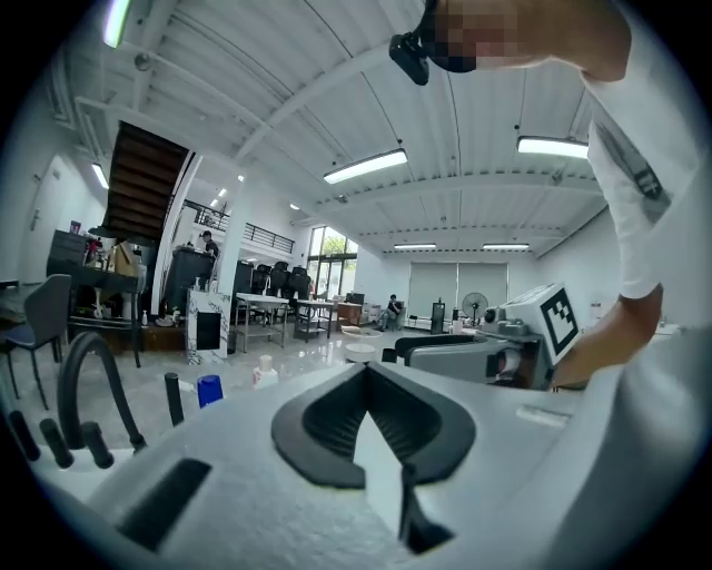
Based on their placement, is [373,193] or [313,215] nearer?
[373,193]

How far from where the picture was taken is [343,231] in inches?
166.40

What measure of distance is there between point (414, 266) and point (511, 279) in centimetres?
292.5

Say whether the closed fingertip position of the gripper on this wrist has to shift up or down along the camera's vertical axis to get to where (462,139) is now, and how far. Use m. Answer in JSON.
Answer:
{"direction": "up", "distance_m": 1.774}

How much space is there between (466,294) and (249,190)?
5.760 m

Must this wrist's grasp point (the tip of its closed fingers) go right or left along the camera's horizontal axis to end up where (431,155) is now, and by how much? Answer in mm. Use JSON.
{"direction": "right", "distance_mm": 955}

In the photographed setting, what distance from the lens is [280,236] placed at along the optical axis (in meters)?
5.753

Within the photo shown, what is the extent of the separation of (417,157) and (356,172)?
2.885 ft

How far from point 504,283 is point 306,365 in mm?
5499

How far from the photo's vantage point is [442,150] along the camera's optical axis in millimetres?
1709

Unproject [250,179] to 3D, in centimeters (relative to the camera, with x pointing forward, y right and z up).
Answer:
(215.4, -172.0, 164.5)

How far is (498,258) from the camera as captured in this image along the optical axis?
402.5 centimetres

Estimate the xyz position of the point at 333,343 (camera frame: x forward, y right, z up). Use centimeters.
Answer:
(324.8, -52.2, -121.3)

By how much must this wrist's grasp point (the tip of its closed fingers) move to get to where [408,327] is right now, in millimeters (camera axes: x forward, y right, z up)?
(5137, 1604, -1401)

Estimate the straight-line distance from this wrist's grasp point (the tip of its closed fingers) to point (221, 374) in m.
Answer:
2.059

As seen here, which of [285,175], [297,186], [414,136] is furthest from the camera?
[297,186]

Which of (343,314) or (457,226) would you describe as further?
(343,314)

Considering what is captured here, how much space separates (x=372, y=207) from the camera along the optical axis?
11.222ft

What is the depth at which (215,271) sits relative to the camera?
2244 millimetres

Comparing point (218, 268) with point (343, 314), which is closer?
point (218, 268)

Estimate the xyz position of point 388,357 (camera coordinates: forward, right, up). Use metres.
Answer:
(2.244, 0.419, -1.058)

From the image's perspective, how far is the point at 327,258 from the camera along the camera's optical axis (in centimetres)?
512.3

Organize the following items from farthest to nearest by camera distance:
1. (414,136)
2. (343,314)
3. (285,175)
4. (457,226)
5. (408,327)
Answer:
(408,327) → (343,314) → (457,226) → (285,175) → (414,136)

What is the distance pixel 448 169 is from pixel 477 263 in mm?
3461

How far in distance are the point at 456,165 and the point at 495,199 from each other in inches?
46.67

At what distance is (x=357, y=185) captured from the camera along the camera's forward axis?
2736 millimetres

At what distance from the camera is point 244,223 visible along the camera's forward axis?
2.177m
